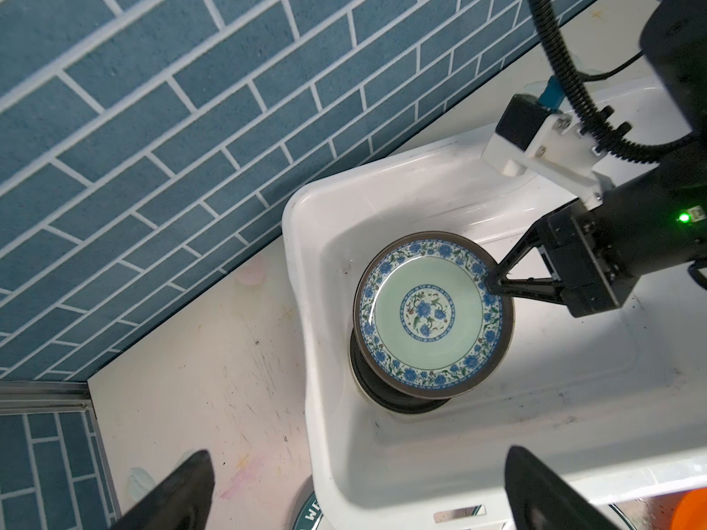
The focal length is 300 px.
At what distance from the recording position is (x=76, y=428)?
0.469 m

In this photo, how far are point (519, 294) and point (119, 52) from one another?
0.370m

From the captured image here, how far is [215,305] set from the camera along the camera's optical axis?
480mm

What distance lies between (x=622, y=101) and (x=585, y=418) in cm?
31.6

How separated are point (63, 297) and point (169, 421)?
8.13 inches

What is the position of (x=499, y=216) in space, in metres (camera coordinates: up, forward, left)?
(0.061, 0.424, -0.207)

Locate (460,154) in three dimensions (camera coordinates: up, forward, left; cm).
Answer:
(11.0, 32.9, -11.5)

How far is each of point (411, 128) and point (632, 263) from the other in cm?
40.8

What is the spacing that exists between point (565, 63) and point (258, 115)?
0.965 ft

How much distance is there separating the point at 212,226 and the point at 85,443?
398mm

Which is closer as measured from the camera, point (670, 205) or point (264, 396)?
point (670, 205)

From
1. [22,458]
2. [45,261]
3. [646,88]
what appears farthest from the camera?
[22,458]

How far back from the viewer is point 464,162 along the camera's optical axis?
340 mm

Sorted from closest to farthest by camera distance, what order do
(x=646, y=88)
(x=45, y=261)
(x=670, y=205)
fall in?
(x=670, y=205)
(x=646, y=88)
(x=45, y=261)

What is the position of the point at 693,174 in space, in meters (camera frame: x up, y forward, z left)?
(0.045, 0.161, -0.181)

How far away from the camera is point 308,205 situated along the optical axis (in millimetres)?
338

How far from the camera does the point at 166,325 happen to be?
485mm

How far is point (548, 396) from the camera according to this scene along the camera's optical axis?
0.342 meters

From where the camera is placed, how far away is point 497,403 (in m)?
0.350

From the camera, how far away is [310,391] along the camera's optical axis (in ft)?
0.857

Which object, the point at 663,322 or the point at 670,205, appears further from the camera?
the point at 663,322

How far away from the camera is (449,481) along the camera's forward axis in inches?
9.25

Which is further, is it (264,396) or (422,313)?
(264,396)
